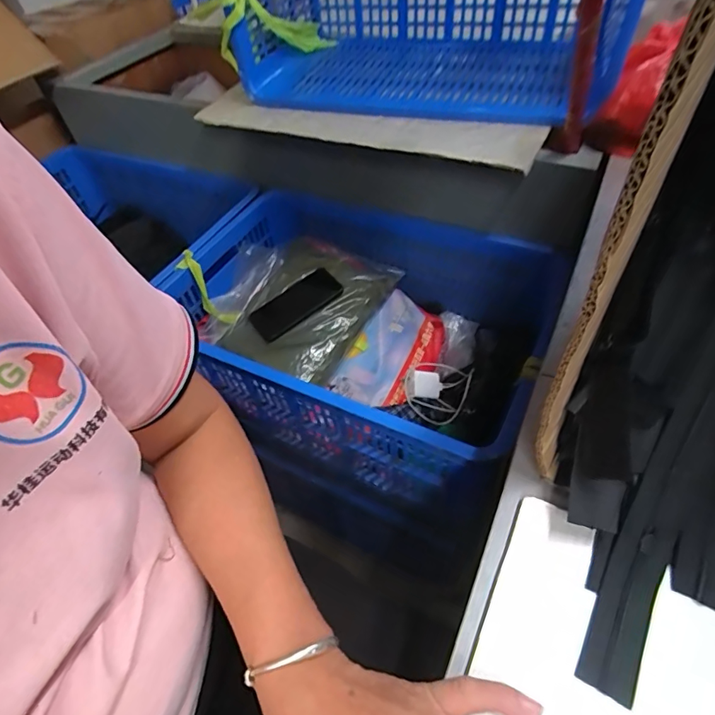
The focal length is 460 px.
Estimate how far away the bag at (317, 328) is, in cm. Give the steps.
Edges: (238, 255), (376, 312)
Physical size ~ 28.4 cm
Size in pixels = sqrt((376 - 238)**2 + (312 - 255)**2) = 149 px
Distance = focal length * physical size / size in pixels = 460 * 28.4 / 149 = 87.7 cm
